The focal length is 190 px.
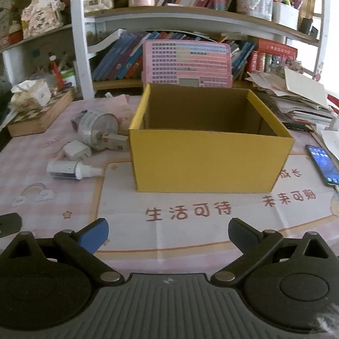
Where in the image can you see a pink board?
(187, 64)

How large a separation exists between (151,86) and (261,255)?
401 mm

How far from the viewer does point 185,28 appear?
0.68 meters

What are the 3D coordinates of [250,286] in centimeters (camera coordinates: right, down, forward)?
(2.4, 3.5, 4.6)

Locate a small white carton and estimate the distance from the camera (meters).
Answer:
(115, 139), 0.381 meters

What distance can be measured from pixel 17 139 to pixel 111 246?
0.48 metres

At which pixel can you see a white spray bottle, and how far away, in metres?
(69, 170), 0.312 metres

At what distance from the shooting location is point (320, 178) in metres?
0.34

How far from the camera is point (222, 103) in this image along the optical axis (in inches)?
16.68

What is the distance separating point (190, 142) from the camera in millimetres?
253

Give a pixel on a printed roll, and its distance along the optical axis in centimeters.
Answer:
[98, 128], 36.1 centimeters

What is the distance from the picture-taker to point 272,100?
0.61 m

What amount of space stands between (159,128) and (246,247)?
0.40m

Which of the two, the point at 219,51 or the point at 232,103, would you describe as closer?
the point at 232,103

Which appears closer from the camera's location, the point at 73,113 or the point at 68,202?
the point at 68,202

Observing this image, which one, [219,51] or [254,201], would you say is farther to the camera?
[219,51]

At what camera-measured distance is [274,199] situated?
0.30 m

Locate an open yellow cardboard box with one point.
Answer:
(207, 164)

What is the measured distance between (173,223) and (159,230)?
0.02 metres

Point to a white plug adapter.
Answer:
[77, 150]

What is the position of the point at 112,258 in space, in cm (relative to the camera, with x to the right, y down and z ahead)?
(-7.3, 11.6, 22.6)

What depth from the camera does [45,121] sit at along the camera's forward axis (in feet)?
1.54

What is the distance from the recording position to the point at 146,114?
0.38 m
